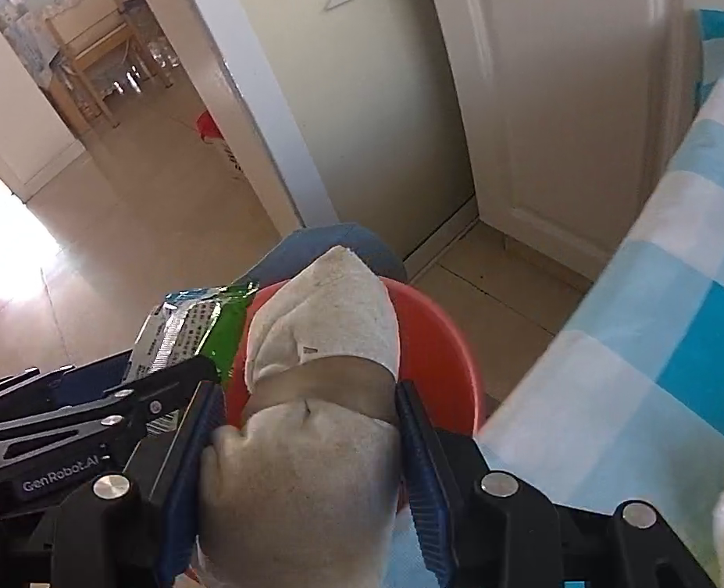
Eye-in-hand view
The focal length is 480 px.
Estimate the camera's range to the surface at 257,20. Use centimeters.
51 centimeters
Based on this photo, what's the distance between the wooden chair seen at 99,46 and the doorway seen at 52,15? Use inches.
13 inches
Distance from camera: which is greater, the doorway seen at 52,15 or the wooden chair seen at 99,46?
the wooden chair
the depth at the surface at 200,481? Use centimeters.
9 centimeters
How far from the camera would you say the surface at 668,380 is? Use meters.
0.15 meters
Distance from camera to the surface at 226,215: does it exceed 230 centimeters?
no
